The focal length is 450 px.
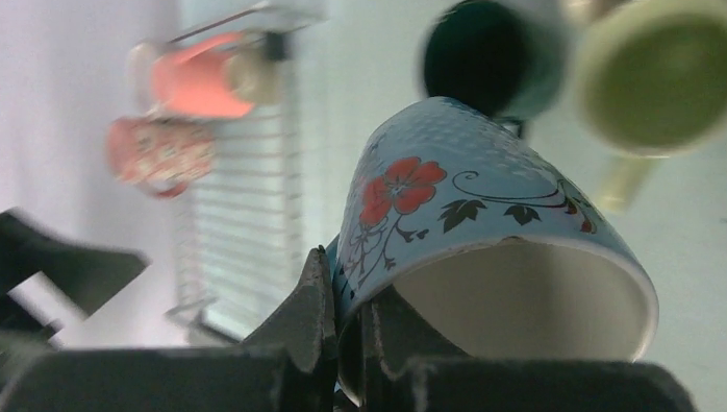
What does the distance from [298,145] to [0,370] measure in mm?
402

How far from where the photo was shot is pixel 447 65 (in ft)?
1.183

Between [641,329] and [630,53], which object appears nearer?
[641,329]

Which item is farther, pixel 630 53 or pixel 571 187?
pixel 630 53

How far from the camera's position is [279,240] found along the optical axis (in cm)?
63.5

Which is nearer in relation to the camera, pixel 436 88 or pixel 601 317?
pixel 601 317

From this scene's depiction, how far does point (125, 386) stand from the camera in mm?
32

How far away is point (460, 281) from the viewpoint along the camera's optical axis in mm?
163

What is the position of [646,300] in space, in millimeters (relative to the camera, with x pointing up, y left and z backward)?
(-24, -71, -112)

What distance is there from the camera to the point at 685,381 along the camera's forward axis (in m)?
0.324

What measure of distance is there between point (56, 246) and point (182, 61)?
0.852 ft

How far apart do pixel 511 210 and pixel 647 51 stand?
0.284 metres

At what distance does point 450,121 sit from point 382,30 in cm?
36.0

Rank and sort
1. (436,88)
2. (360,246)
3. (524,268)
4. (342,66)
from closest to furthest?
(360,246)
(524,268)
(436,88)
(342,66)

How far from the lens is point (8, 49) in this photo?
2.099ft

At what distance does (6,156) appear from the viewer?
2.120 ft

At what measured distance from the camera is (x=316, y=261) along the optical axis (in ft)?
0.422

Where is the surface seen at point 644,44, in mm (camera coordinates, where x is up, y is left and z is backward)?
(109, -190, -306)

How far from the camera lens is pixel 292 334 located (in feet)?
0.267

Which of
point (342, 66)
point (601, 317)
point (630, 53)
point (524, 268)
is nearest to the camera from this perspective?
point (601, 317)

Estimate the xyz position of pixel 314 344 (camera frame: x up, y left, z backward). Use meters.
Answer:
(-0.024, 0.008, -0.076)

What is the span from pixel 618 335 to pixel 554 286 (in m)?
0.025

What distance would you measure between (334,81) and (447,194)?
443mm
